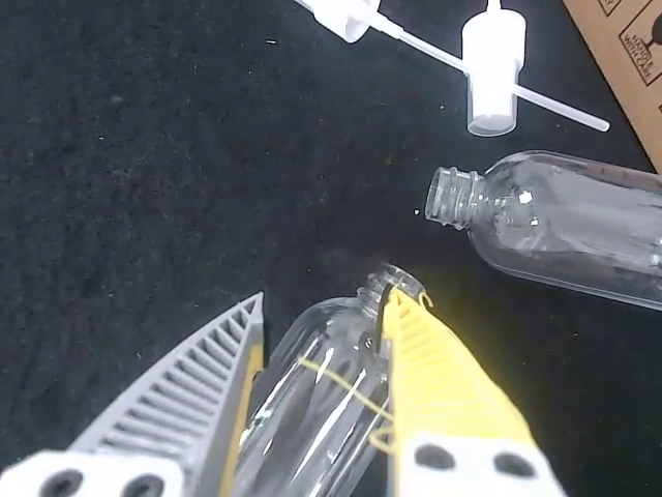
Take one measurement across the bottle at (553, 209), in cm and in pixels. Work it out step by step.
Real size: about 3.9 cm
Opposite edges: (538, 281), (565, 157)
Apparent size = sqrt((565 - 538)^2 + (281 - 157)^2) = 127 px
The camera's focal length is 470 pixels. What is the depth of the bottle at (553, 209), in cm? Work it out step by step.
Depth = focal length * real size / apparent size = 470 * 3.9 / 127 = 14.4 cm
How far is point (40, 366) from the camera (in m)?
0.168
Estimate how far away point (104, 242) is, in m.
0.180
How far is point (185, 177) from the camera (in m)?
0.186
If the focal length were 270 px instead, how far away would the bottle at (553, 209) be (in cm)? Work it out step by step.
Depth = focal length * real size / apparent size = 270 * 3.9 / 127 = 8.3 cm
